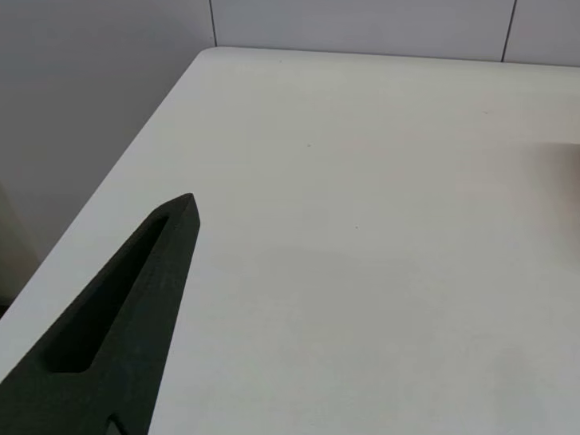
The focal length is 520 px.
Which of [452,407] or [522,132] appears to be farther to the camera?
[522,132]

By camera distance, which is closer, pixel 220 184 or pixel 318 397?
pixel 318 397

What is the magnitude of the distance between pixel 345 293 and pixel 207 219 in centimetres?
13.9

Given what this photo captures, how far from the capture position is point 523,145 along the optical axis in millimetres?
529

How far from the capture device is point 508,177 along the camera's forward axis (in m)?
0.49

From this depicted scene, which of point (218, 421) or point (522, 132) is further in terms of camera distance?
point (522, 132)

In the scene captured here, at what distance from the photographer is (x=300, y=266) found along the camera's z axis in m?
0.40

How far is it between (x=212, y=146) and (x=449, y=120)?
263mm

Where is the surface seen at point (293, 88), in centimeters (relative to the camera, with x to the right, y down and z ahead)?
(0.7, -15.5, 62.8)

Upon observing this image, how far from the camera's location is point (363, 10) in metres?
0.67

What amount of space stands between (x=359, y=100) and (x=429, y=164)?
0.465 feet

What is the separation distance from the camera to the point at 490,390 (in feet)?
1.02

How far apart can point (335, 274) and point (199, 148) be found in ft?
0.70

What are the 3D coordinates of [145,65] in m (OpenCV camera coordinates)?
(-0.197, -0.211, 0.753)

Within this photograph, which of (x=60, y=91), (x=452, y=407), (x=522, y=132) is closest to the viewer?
(x=452, y=407)

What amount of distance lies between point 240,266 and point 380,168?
180mm

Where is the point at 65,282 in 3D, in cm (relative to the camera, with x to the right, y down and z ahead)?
(-16.1, 4.7, 39.6)

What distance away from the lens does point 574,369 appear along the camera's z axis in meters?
0.32

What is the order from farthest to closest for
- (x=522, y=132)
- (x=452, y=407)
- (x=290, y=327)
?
(x=522, y=132), (x=290, y=327), (x=452, y=407)

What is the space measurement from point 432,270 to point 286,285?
11.4cm

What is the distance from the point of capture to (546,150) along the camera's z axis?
523 millimetres

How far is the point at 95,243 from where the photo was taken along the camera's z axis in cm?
42.8

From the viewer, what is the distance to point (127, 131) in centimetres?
82.8
